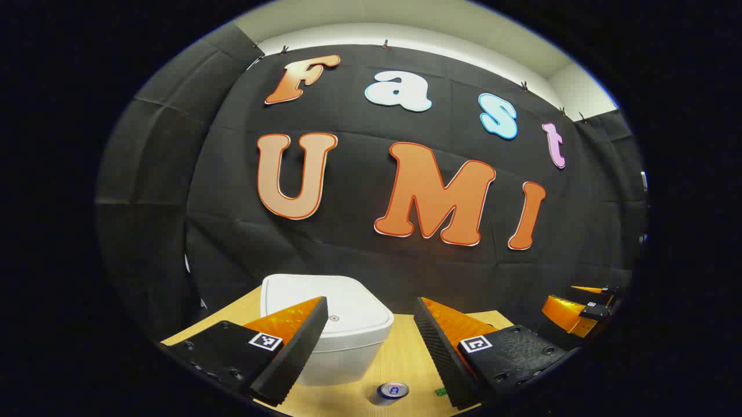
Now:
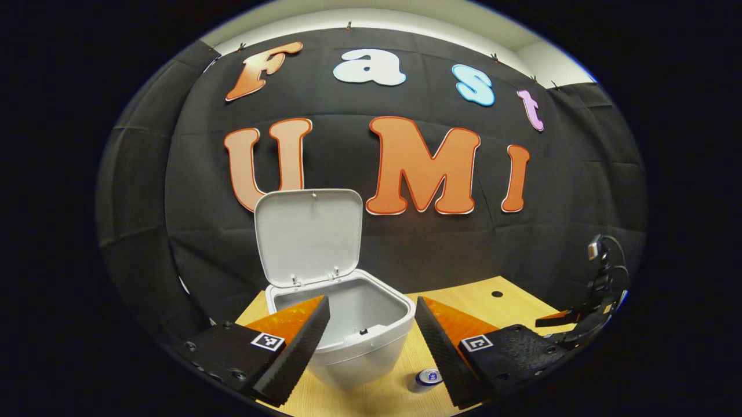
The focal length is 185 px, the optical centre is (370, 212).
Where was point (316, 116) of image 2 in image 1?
[343, 133]
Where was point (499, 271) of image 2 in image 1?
[495, 307]
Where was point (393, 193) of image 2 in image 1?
[401, 216]
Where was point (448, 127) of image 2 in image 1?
[465, 158]
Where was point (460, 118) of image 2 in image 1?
[479, 150]
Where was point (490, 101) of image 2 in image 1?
[512, 134]
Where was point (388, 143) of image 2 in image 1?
[404, 168]
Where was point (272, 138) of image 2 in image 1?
[301, 148]
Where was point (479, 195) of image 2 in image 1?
[486, 229]
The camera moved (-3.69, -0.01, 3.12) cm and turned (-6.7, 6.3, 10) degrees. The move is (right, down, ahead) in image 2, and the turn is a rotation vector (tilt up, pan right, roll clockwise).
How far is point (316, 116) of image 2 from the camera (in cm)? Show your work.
Match in image 1: (343, 133)
Lens distortion: too large to triangulate
Estimated depth: about 46.8 cm
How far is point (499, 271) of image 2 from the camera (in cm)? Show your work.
Match in image 1: (495, 307)
Lens distortion: too large to triangulate
Estimated depth: about 68.7 cm
